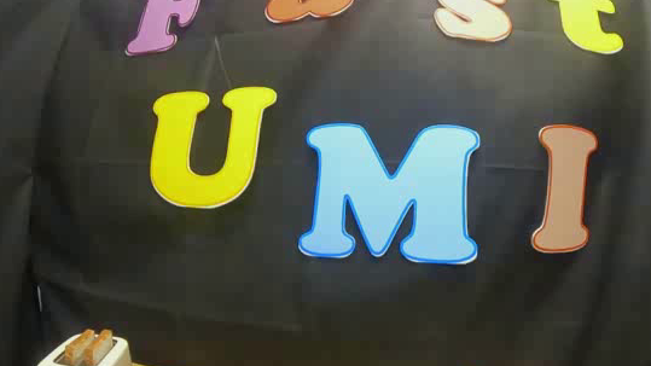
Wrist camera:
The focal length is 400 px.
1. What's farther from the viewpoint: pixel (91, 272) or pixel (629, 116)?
pixel (91, 272)
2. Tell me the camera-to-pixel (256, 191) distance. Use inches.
30.9 inches
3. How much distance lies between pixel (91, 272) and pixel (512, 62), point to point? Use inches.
43.6 inches
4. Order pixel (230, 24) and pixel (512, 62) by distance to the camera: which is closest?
pixel (512, 62)
